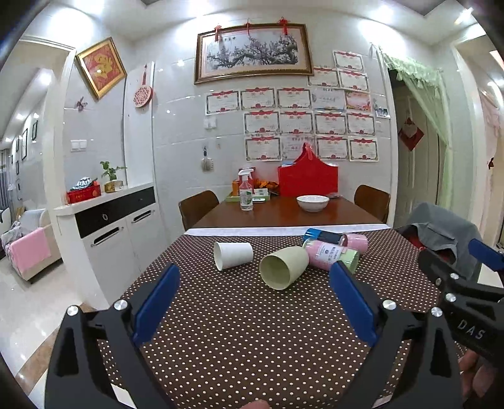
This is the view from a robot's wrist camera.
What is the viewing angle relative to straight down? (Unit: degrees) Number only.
76
